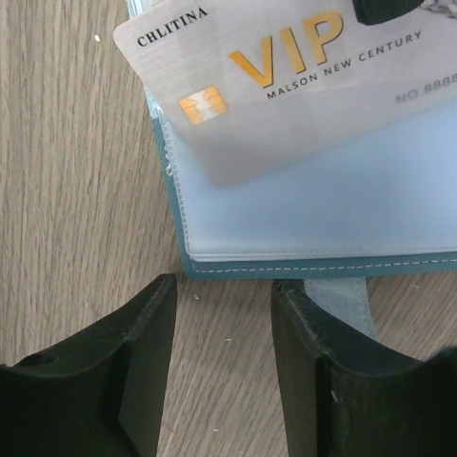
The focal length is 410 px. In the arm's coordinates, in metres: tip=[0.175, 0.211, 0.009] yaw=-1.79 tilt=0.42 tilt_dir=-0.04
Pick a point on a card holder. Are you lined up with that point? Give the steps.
Card holder: at (387, 207)
Going straight down, the gripper lands at: (221, 279)
Offset right in the picture ≈ 0.050 m
Offset up in the picture ≈ 0.036 m
Picture right, in the arm's axes = (cos(yaw), sin(yaw)) = (cos(-1.79), sin(-1.79)) = (-0.217, -0.976)
Picture up, in the arm's axes = (-sin(yaw), cos(yaw)) = (0.976, -0.217)
Move = offset right × picture right + offset up × picture up = 0.050 × (-0.217, -0.976) + 0.036 × (0.976, -0.217) = (0.024, -0.057) m
New position = tip + move = (0.175, 0.211) + (0.024, -0.057) = (0.199, 0.154) m
Length of the move = √(0.024² + (-0.057)²) = 0.062 m
Lined up (within 0.02 m)? 0.062 ≥ 0.02, so no
